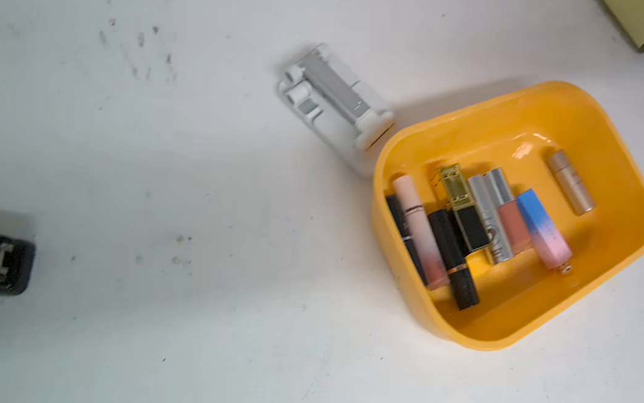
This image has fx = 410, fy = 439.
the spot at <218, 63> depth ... 38.0 centimetres.
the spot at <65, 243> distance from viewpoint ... 31.7 centimetres.
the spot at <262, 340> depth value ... 30.6 centimetres.
